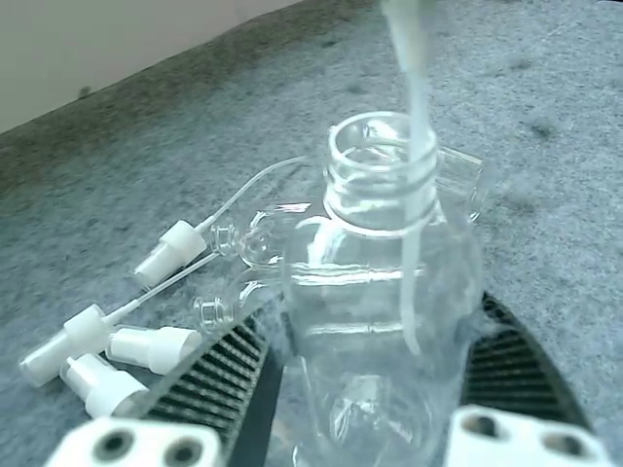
Estimate the distance that separates the spot at <528, 41> and the spot at <24, 343>.
1. 68.7 cm
2. 48.1 cm
2
What's the depth to the spot at <505, 41>?
1. 43.5 cm
2. 66.6 cm
1
the depth at the spot at <97, 343>?
1. 10.7 cm
2. 15.2 cm
3. 21.5 cm
4. 30.4 cm
3
Along the viewing direction, how far away is the spot at <70, 365>?
1. 12.6 cm
2. 20.4 cm
3. 33.0 cm
2
Which of the two, the spot at <345, 107> or the spot at <528, 41>, is further from the camera?
1. the spot at <528, 41>
2. the spot at <345, 107>
1
